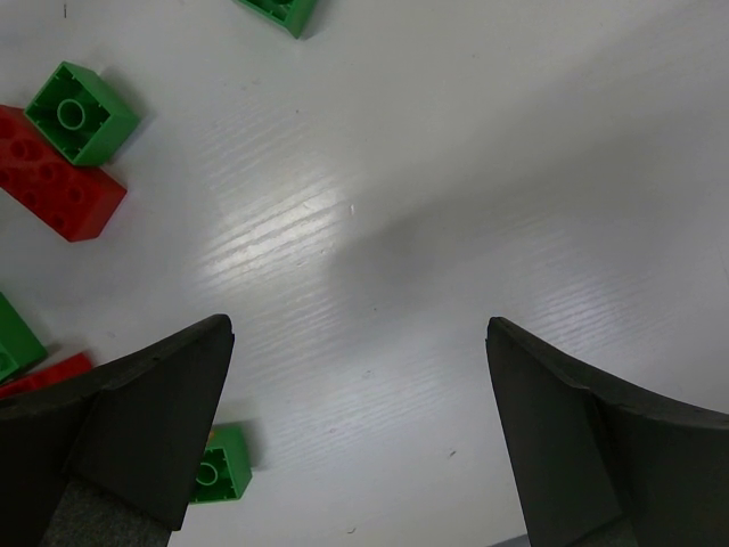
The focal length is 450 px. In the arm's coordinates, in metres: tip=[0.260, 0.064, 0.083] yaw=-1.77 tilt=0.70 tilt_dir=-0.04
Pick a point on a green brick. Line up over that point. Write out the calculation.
Green brick: pixel (82, 116)
Where the gripper would land: (384, 282)
Offset right in the picture ≈ -0.138 m
Offset up in the picture ≈ 0.078 m
Picture right, in the arm's axes = (cos(yaw), sin(yaw)) = (cos(-1.77), sin(-1.77)) = (-0.198, -0.980)
Picture up, in the arm's axes = (-sin(yaw), cos(yaw)) = (0.980, -0.198)
Move = offset right * picture right + offset up * picture up = -0.138 * (-0.198, -0.980) + 0.078 * (0.980, -0.198) = (0.104, 0.120) m
Target = tip + move = (0.260, 0.064) + (0.104, 0.120) = (0.364, 0.184) m
Distance to move = sqrt(0.104^2 + 0.120^2) = 0.159 m
Already lined up (within 0.02 m)? 0.159 >= 0.02, so no
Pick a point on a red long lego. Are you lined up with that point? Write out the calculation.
Red long lego: pixel (72, 198)
Where the gripper would land: (384, 282)
Offset right in the picture ≈ -0.144 m
Offset up in the picture ≈ 0.040 m
Picture right, in the arm's axes = (cos(yaw), sin(yaw)) = (cos(-1.77), sin(-1.77)) = (-0.198, -0.980)
Picture up, in the arm's axes = (-sin(yaw), cos(yaw)) = (0.980, -0.198)
Move = offset right * picture right + offset up * picture up = -0.144 * (-0.198, -0.980) + 0.040 * (0.980, -0.198) = (0.068, 0.133) m
Target = tip + move = (0.260, 0.064) + (0.068, 0.133) = (0.328, 0.197) m
Distance to move = sqrt(0.068^2 + 0.133^2) = 0.149 m
Lined up (within 0.02 m)? 0.149 >= 0.02, so no
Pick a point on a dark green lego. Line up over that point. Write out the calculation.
Dark green lego: pixel (21, 350)
Where the gripper would land: (384, 282)
Offset right in the picture ≈ -0.192 m
Offset up in the picture ≈ -0.040 m
Picture right, in the arm's axes = (cos(yaw), sin(yaw)) = (cos(-1.77), sin(-1.77)) = (-0.198, -0.980)
Picture up, in the arm's axes = (-sin(yaw), cos(yaw)) = (0.980, -0.198)
Move = offset right * picture right + offset up * picture up = -0.192 * (-0.198, -0.980) + (-0.040) * (0.980, -0.198) = (-0.001, 0.196) m
Target = tip + move = (0.260, 0.064) + (-0.001, 0.196) = (0.259, 0.260) m
Distance to move = sqrt((-0.001)^2 + 0.196^2) = 0.196 m
Already lined up (within 0.02 m)? 0.196 >= 0.02, so no
